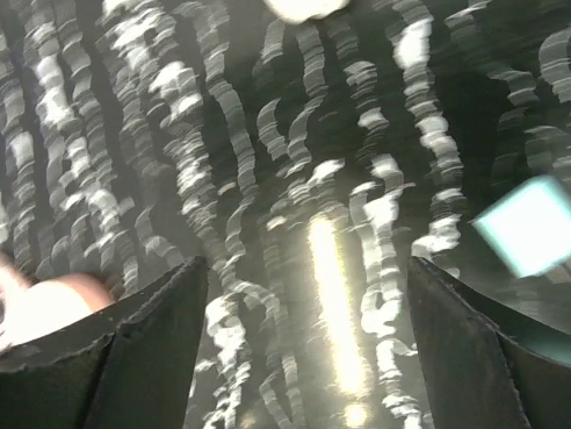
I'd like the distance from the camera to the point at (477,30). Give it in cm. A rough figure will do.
27 cm
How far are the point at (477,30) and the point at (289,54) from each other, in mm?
126 mm
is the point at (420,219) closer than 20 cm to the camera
No
